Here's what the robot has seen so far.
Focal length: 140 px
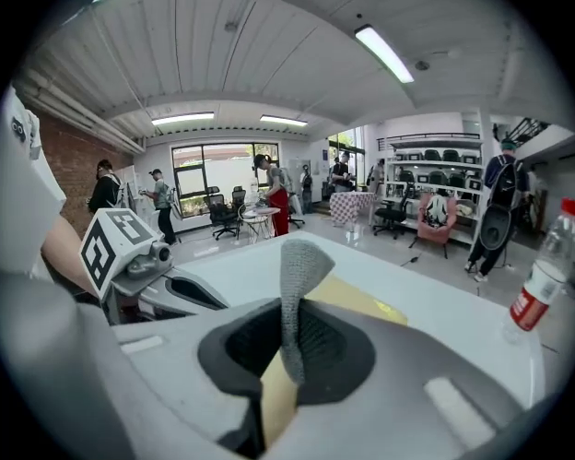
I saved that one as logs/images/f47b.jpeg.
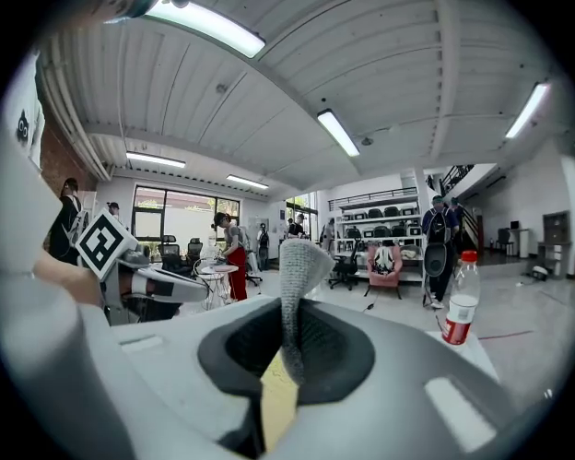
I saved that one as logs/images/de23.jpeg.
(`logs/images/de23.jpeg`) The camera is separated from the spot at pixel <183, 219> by 3.77 meters.
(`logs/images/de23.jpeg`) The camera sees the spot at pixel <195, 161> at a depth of 2.88 meters.
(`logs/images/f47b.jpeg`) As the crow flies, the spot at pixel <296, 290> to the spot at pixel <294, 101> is 3.74 meters.
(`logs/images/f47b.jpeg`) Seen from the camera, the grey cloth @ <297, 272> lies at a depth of 0.10 meters.
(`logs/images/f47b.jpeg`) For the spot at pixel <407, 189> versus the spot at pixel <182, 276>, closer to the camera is the spot at pixel <182, 276>.
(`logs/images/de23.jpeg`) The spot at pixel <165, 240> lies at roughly 2.57 meters from the camera.
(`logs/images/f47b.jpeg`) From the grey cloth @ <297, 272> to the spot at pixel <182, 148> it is 5.15 meters.
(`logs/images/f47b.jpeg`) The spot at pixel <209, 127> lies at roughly 3.19 meters from the camera.
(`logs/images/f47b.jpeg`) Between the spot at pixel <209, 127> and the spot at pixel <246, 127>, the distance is 1.12 meters.
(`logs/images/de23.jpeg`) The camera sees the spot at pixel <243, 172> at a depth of 3.68 meters.
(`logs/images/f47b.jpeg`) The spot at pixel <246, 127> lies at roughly 3.69 meters from the camera.
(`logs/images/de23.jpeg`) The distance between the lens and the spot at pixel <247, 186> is 4.74 meters.
